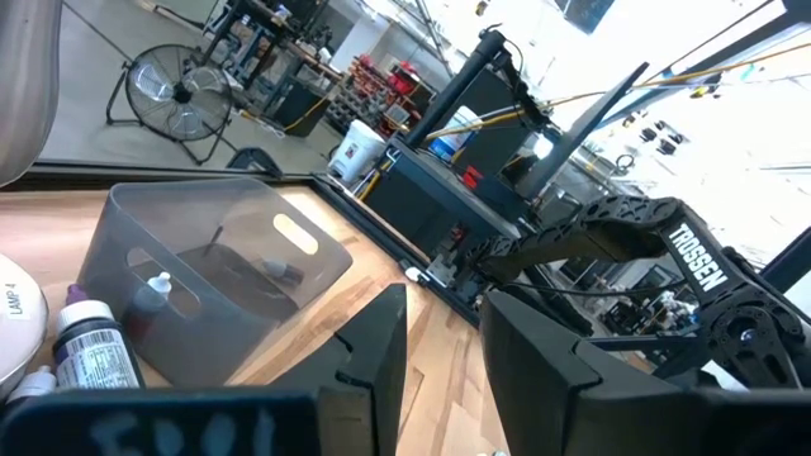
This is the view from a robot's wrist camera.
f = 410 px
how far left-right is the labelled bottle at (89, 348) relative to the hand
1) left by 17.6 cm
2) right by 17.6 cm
1) left by 17.6 cm
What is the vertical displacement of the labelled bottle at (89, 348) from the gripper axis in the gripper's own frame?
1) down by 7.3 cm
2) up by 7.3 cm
1) down by 7.3 cm
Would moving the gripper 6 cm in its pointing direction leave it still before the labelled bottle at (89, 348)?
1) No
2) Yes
2) Yes
